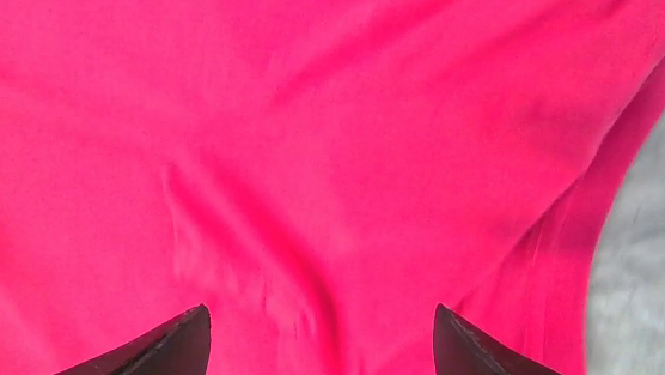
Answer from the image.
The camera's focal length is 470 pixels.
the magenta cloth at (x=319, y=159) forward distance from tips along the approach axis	10.4 centimeters
